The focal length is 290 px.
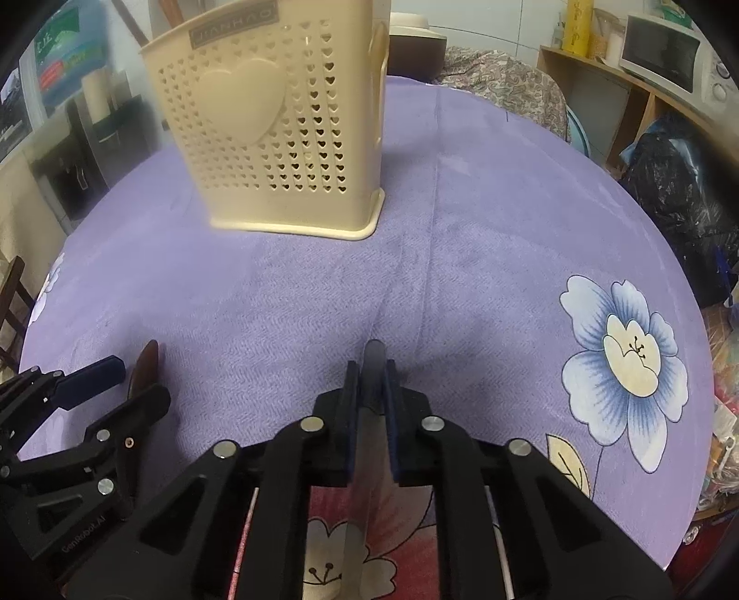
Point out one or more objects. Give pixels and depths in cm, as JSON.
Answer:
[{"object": "silver metal utensil", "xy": [373, 355], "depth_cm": 13.3}]

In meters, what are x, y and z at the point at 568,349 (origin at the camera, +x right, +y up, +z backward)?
(0.112, -0.029, -0.130)

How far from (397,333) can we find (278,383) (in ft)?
0.208

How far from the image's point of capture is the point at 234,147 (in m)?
0.137

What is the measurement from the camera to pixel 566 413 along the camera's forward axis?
110mm

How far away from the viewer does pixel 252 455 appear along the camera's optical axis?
6.9 cm

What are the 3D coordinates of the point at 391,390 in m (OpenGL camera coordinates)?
(0.008, -0.034, -0.100)

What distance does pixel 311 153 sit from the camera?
13.5 cm

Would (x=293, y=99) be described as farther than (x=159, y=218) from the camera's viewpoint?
No

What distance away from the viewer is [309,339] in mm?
141

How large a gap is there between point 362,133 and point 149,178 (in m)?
0.334

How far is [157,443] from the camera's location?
4.05 inches

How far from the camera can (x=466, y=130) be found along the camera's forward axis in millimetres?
290

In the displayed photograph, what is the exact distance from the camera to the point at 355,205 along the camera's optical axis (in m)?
0.163

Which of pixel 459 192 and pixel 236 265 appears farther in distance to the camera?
pixel 459 192

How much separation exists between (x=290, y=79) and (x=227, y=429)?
0.166m

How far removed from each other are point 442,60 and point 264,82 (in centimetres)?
65.7

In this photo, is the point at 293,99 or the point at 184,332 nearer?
the point at 293,99
